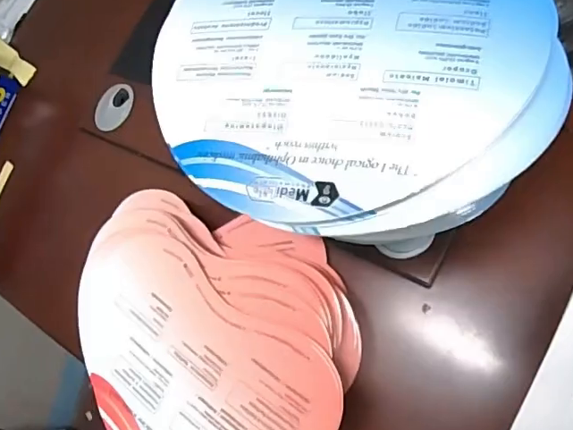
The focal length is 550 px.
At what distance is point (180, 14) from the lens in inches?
17.02

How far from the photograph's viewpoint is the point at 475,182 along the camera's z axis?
0.327 meters

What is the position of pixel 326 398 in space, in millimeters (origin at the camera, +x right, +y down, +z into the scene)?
(31, 152, 438)

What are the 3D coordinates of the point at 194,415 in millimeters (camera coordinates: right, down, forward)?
(-91, 176, 477)

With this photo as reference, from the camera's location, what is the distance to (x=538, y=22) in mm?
329

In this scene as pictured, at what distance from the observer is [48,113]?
2.599 feet

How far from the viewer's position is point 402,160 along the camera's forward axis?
33.2cm

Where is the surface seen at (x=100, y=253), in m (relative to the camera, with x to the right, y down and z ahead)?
(-0.200, 0.031, 0.563)

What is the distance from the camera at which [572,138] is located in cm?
51.3

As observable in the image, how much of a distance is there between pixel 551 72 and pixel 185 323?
373 mm

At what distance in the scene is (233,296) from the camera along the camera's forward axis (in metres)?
0.493

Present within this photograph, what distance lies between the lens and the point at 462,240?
517mm

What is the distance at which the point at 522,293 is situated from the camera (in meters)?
0.499
